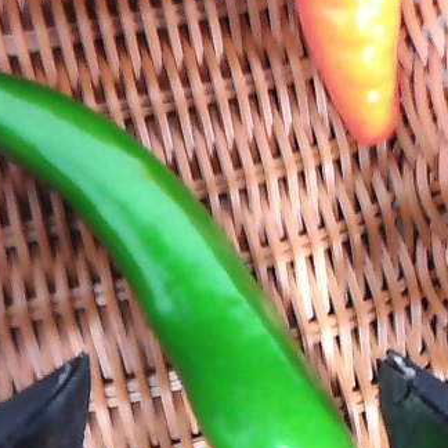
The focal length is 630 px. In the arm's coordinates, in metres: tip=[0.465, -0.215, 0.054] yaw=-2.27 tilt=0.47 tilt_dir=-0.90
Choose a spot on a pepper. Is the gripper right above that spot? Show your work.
Pepper: at (198, 309)
Where the gripper would land: (236, 373)
Offset right in the picture ≈ -0.008 m
Offset up in the picture ≈ 0.014 m
Picture right, in the arm's axes = (cos(yaw), sin(yaw)) = (cos(-2.27), sin(-2.27)) = (-0.644, -0.765)
Picture up, in the arm's axes = (-sin(yaw), cos(yaw)) = (0.765, -0.644)
Move = offset right × picture right + offset up × picture up = -0.008 × (-0.644, -0.765) + 0.014 × (0.765, -0.644) = (0.016, -0.003) m
Target = tip + move = (0.465, -0.215) + (0.016, -0.003) = (0.481, -0.218) m
Distance to move = √(0.016² + (-0.003)²) = 0.016 m
Lined up (within 0.02 m)? 0.016 < 0.02, so yes
